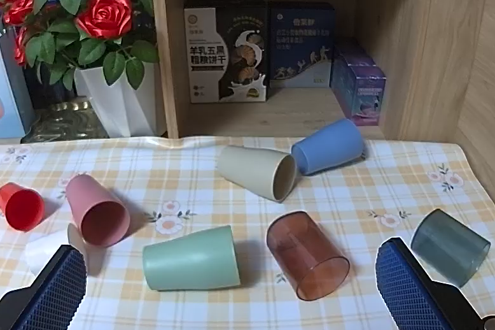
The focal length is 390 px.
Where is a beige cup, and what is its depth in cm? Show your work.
Location: (266, 172)
Endpoints: (218, 156), (294, 182)
Size in pixels = sqrt((294 - 218)**2 + (182 - 156)**2) = 80 px
Physical size ~ 12.1 cm
Distance from the camera = focal length * physical size / size in pixels = 390 * 12.1 / 80 = 59.0 cm
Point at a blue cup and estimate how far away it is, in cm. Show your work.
Location: (334, 146)
Endpoints: (320, 129), (336, 166)
Size in pixels = sqrt((336 - 320)**2 + (166 - 129)**2) = 40 px
Physical size ~ 6.4 cm
Distance from the camera = focal length * physical size / size in pixels = 390 * 6.4 / 40 = 62.4 cm
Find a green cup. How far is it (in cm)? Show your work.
Location: (200, 261)
Endpoints: (184, 236), (194, 290)
Size in pixels = sqrt((194 - 184)**2 + (290 - 236)**2) = 55 px
Physical size ~ 6.1 cm
Distance from the camera = focal length * physical size / size in pixels = 390 * 6.1 / 55 = 43.3 cm
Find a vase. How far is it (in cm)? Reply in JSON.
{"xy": [129, 111], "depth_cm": 67.4}
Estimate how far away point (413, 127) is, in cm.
67.2
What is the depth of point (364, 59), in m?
0.795
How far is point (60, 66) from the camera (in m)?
0.613
